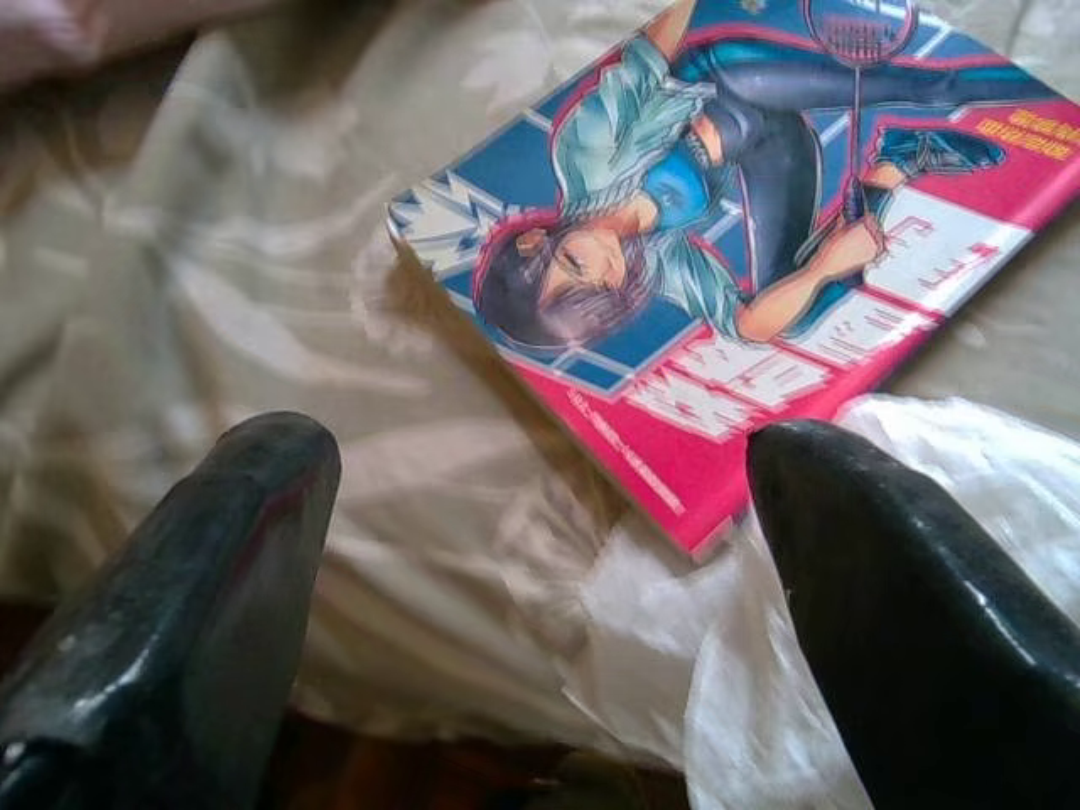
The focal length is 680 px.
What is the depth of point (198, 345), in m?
0.251
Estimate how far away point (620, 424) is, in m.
0.213
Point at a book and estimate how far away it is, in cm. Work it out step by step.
Pixel: (745, 272)
Edge pixels: (596, 63), (892, 368)
Size in the image = sqrt((892 - 596)**2 + (368 - 63)**2) = 425 px
Physical size ~ 15.2 cm
Depth = focal length * physical size / size in the image = 680 * 15.2 / 425 = 24.3 cm
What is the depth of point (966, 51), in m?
0.237
